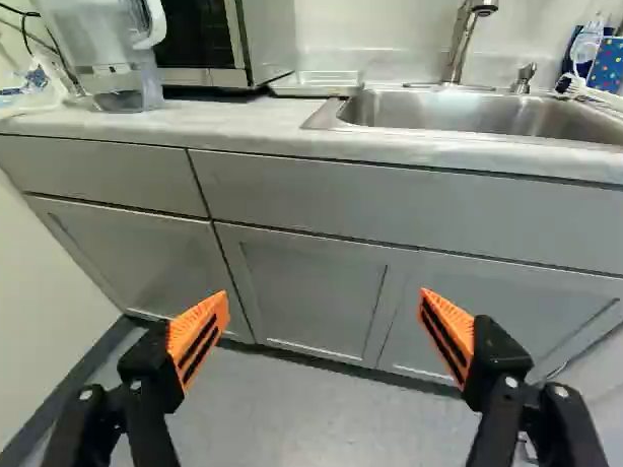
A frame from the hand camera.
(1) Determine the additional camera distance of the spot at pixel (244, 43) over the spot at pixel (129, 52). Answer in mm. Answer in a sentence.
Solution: Relative to the spot at pixel (129, 52), the spot at pixel (244, 43) is further back by 69 millimeters.
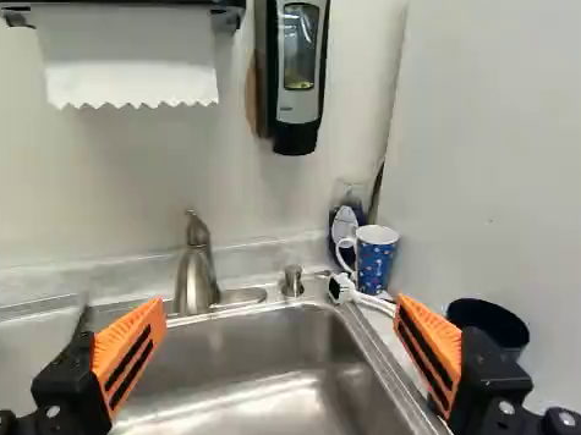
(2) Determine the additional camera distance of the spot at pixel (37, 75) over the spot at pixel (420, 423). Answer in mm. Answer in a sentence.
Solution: Relative to the spot at pixel (420, 423), the spot at pixel (37, 75) is further back by 61 millimeters.
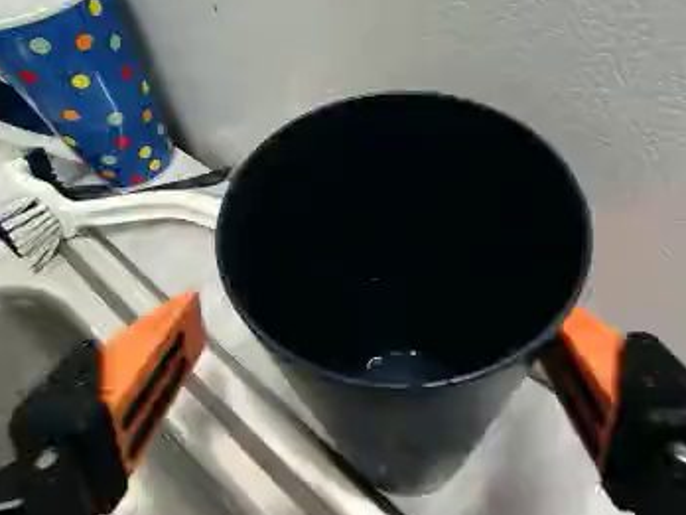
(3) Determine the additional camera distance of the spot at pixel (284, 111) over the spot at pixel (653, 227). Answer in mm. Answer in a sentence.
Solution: Relative to the spot at pixel (653, 227), the spot at pixel (284, 111) is further back by 107 millimeters.
